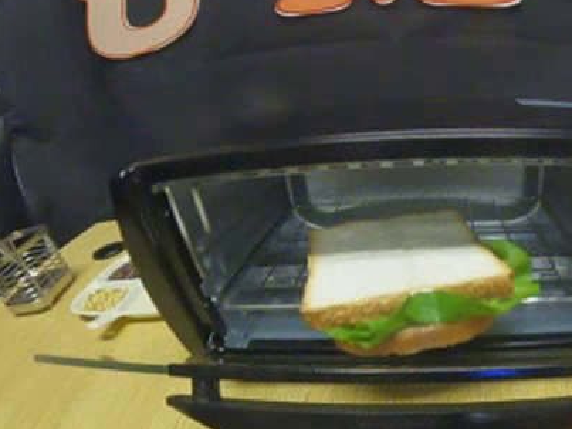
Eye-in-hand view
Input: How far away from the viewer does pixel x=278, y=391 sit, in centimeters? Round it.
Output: 30 centimeters
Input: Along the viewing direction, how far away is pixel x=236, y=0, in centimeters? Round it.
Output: 74 centimeters
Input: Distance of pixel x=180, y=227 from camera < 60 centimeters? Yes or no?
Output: yes
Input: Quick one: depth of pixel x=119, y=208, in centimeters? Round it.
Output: 27 centimeters
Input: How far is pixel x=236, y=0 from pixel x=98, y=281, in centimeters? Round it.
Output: 56 centimeters
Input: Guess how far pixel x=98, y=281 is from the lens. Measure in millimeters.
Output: 538 millimeters
